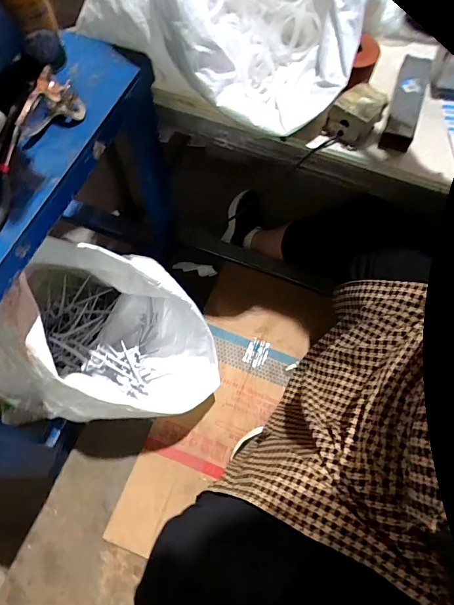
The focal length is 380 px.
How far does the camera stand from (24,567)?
0.74 meters

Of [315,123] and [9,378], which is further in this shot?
[9,378]

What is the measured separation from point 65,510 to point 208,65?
2.775 ft

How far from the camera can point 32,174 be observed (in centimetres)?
49.4

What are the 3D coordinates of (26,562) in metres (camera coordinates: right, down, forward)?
(-0.389, 0.505, 0.747)

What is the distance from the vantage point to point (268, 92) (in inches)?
23.35

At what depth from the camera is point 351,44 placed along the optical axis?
1.945 ft

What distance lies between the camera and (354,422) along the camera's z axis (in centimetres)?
51.2

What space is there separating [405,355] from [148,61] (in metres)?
0.57

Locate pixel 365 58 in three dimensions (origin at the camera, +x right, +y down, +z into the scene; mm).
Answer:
(224, -395, 623)

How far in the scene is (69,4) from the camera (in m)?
0.84

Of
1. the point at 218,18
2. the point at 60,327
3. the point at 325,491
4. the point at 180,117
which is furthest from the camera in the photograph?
the point at 60,327

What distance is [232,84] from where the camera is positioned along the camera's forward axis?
0.56 m

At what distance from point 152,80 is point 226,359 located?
0.59m

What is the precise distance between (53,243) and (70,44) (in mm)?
294

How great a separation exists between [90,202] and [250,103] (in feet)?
1.89

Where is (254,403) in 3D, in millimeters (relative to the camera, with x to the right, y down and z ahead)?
(64, 232, 885)

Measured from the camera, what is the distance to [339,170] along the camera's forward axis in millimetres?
630

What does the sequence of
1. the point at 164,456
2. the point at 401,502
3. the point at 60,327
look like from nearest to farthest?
the point at 401,502 → the point at 164,456 → the point at 60,327

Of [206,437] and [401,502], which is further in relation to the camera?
[206,437]

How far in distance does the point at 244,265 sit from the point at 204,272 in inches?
4.25

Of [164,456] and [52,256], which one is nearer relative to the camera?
[52,256]

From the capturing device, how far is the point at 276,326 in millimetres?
948
